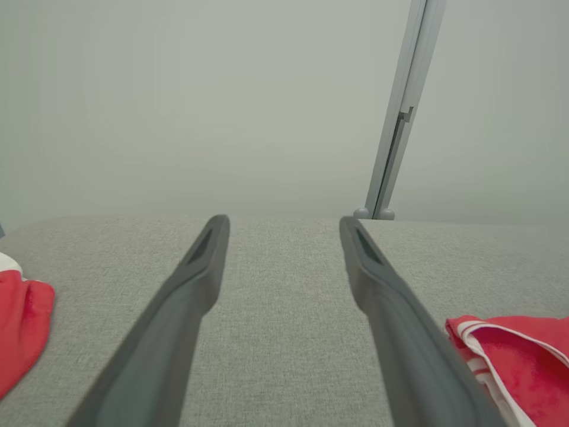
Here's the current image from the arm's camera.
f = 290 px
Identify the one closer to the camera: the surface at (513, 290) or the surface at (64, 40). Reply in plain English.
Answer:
Going with the surface at (513, 290).
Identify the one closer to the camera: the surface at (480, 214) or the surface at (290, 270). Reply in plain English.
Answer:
Going with the surface at (290, 270).
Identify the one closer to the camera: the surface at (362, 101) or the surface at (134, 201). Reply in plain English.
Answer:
Going with the surface at (362, 101).
